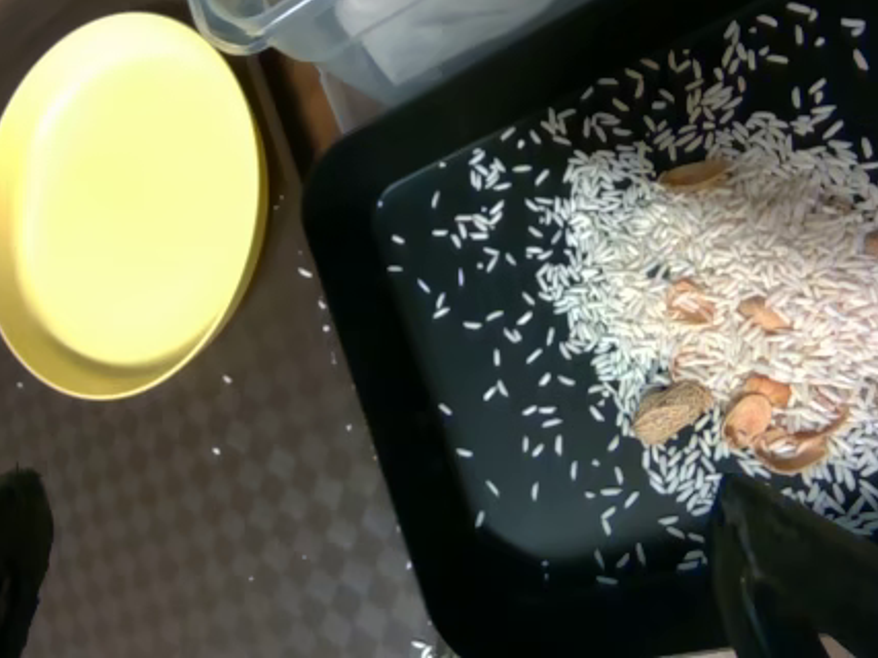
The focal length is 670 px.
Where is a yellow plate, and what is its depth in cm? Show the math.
Location: (122, 194)
Endpoints: (121, 15), (121, 395)
Span in the image = 395 − 15 = 380 px
Actual span ≈ 18.1 cm
Depth = focal length × actual span ÷ span in the image = 670 × 18.1 ÷ 380 = 31.9 cm
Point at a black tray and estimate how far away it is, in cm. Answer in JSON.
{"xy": [521, 603], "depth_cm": 23.8}
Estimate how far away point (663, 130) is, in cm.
22.4
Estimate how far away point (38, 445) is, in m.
0.356
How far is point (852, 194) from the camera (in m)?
0.199
